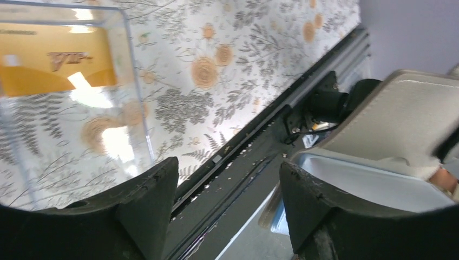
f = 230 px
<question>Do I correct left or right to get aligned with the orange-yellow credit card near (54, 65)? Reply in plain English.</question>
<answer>Relative to the end effector, the orange-yellow credit card near (54, 65) falls on the left.</answer>
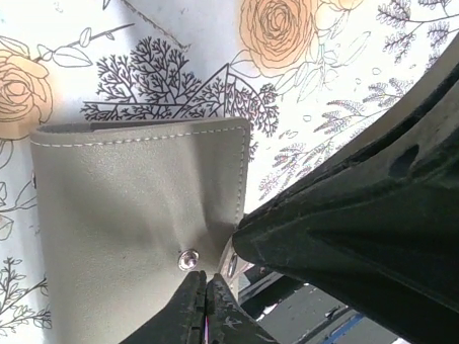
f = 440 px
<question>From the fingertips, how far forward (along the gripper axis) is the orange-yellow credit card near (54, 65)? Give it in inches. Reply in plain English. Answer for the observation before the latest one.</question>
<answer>Projected onto the approach axis, the distance from the fingertips to the orange-yellow credit card near (54, 65) comes to 3.6 in.</answer>
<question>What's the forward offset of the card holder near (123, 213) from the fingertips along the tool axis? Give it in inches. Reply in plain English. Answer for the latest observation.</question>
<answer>Projected onto the approach axis, the distance from the fingertips to the card holder near (123, 213) comes to 0.6 in.</answer>
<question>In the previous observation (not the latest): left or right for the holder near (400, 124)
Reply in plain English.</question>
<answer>Relative to my fingers, the holder near (400, 124) is on my right.</answer>
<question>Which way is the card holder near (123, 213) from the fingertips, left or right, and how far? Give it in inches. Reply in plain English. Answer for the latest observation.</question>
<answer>Measured sideways from the fingers, the position of the card holder near (123, 213) is 1.0 in to the left.</answer>
